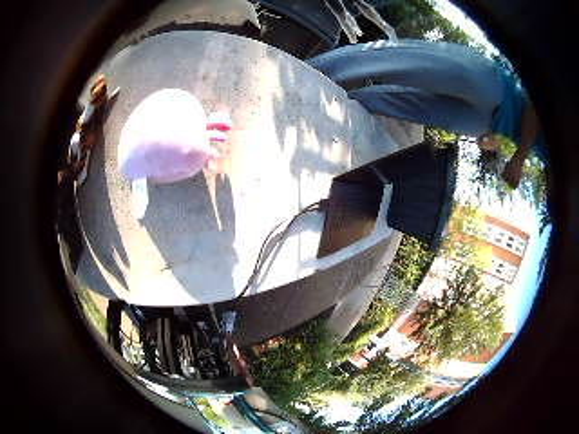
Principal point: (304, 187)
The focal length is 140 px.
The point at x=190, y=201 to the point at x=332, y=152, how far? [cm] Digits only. 32.3
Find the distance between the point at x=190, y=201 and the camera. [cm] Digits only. 18.1
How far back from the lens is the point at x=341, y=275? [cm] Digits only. 155.4
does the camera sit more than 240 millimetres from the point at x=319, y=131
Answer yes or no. Yes.
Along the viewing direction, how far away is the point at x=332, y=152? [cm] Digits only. 33.4
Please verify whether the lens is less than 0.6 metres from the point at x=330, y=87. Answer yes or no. Yes.
